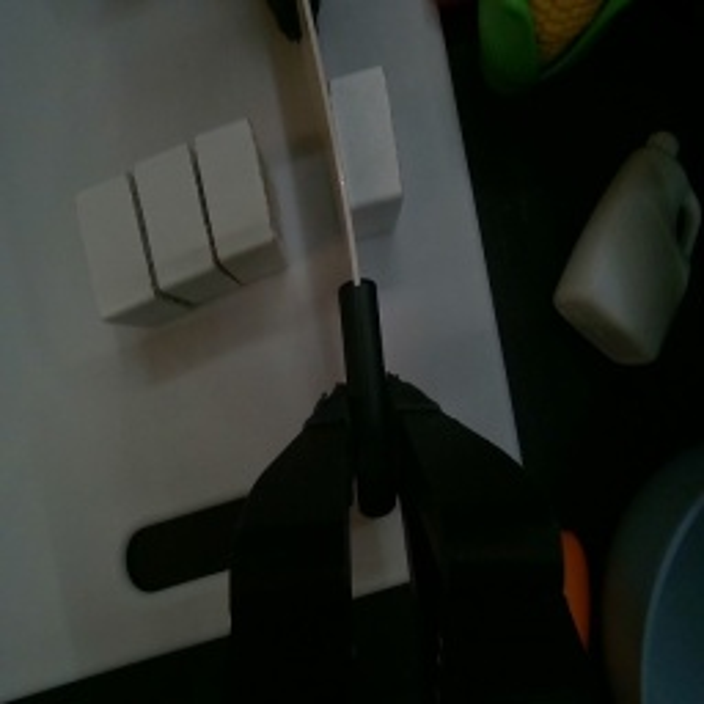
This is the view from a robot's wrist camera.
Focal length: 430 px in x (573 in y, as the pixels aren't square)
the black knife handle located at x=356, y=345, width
1.1 cm
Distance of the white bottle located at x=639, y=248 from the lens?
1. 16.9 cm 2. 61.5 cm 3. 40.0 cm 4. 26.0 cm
1.
